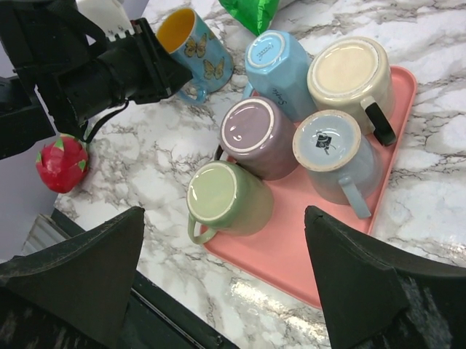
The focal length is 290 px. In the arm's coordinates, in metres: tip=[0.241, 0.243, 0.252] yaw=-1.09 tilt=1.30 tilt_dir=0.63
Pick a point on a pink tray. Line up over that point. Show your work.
Pink tray: pixel (274, 254)
Spot straight below the gripper: (328, 257)
Error right in the image ~ -0.067 m
Error up in the image ~ 0.008 m
Image right, in the arm's axes = (cos(yaw), sin(yaw)) = (cos(-1.09), sin(-1.09)) = (0.462, -0.887)
Image up, in the arm's axes = (-sin(yaw), cos(yaw)) = (0.887, 0.462)
Move = error right * image right + error up * image up = -0.067 * (0.462, -0.887) + 0.008 * (0.887, 0.462) = (-0.024, 0.063) m
Goal = tip + move = (0.241, 0.243) + (-0.024, 0.063) = (0.217, 0.306) m
Length of the move = sqrt((-0.024)**2 + 0.063**2) = 0.067 m
Lined up before moving (within 0.02 m)? 0.067 >= 0.02, so no
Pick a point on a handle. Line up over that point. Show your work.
Handle: pixel (352, 192)
Spot straight below the gripper: (328, 257)
Error right in the image ~ 0.046 m
Error up in the image ~ 0.055 m
Image right, in the arm's axes = (cos(yaw), sin(yaw)) = (cos(-1.09), sin(-1.09)) = (0.462, -0.887)
Image up, in the arm's axes = (-sin(yaw), cos(yaw)) = (0.887, 0.462)
Move = error right * image right + error up * image up = 0.046 * (0.462, -0.887) + 0.055 * (0.887, 0.462) = (0.070, -0.015) m
Goal = tip + move = (0.241, 0.243) + (0.070, -0.015) = (0.311, 0.228) m
Length of the move = sqrt(0.070**2 + (-0.015)**2) = 0.072 m
Lined up before moving (within 0.02 m)? 0.072 >= 0.02, so no
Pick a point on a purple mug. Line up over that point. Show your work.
Purple mug: pixel (256, 132)
Spot straight below the gripper: (328, 257)
Error right in the image ~ -0.043 m
Error up in the image ~ 0.135 m
Image right, in the arm's axes = (cos(yaw), sin(yaw)) = (cos(-1.09), sin(-1.09)) = (0.462, -0.887)
Image up, in the arm's axes = (-sin(yaw), cos(yaw)) = (0.887, 0.462)
Move = error right * image right + error up * image up = -0.043 * (0.462, -0.887) + 0.135 * (0.887, 0.462) = (0.100, 0.101) m
Goal = tip + move = (0.241, 0.243) + (0.100, 0.101) = (0.341, 0.344) m
Length of the move = sqrt(0.100**2 + 0.101**2) = 0.142 m
Lined up before moving (within 0.02 m)? 0.142 >= 0.02, so no
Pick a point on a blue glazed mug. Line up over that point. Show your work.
Blue glazed mug: pixel (186, 25)
Spot straight below the gripper: (328, 257)
Error right in the image ~ -0.145 m
Error up in the image ~ 0.353 m
Image right, in the arm's axes = (cos(yaw), sin(yaw)) = (cos(-1.09), sin(-1.09)) = (0.462, -0.887)
Image up, in the arm's axes = (-sin(yaw), cos(yaw)) = (0.887, 0.462)
Move = error right * image right + error up * image up = -0.145 * (0.462, -0.887) + 0.353 * (0.887, 0.462) = (0.246, 0.292) m
Goal = tip + move = (0.241, 0.243) + (0.246, 0.292) = (0.487, 0.535) m
Length of the move = sqrt(0.246**2 + 0.292**2) = 0.382 m
Lined up before moving (within 0.02 m)? 0.382 >= 0.02, so no
